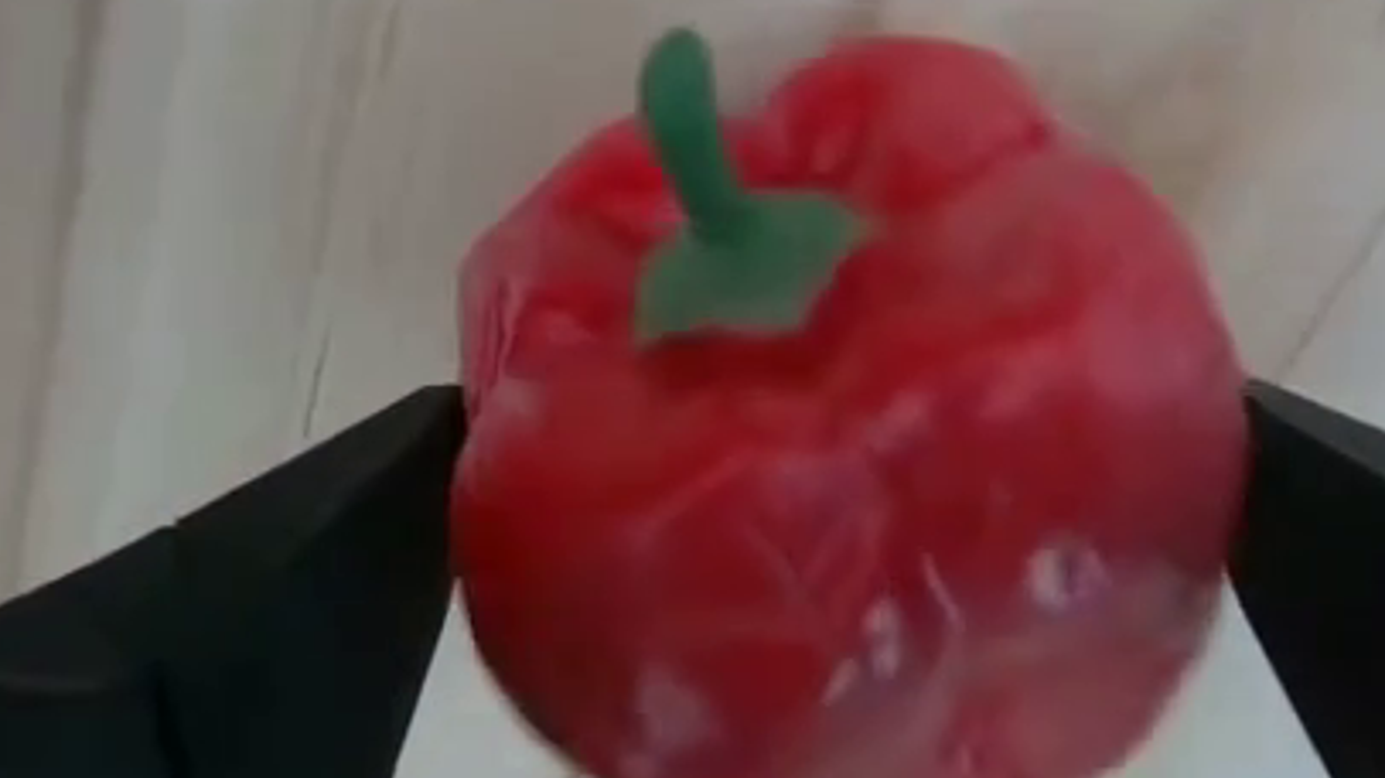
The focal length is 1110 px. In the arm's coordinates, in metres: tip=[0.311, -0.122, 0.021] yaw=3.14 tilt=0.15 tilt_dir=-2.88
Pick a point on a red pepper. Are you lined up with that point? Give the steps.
Red pepper: at (857, 407)
Spot straight below the gripper: (831, 427)
Error right in the picture ≈ -0.005 m, after correcting for the viewing angle (in raw pixels, the point is right of the landing spot)
Error up in the picture ≈ 0.015 m
Picture right, in the arm's axes = (cos(yaw), sin(yaw)) = (cos(3.14), sin(3.14)) = (-1.000, 0.002)
Picture up, in the arm's axes = (-sin(yaw), cos(yaw)) = (-0.002, -1.000)
Move = error right × picture right + error up × picture up = -0.005 × (-1.000, 0.002) + 0.015 × (-0.002, -1.000) = (0.005, -0.015) m
Target = tip + move = (0.311, -0.122) + (0.005, -0.015) = (0.316, -0.137) m
Distance to move = √(0.005² + (-0.015)²) = 0.016 m
Lined up (within 0.02 m)? 0.016 < 0.02, so yes
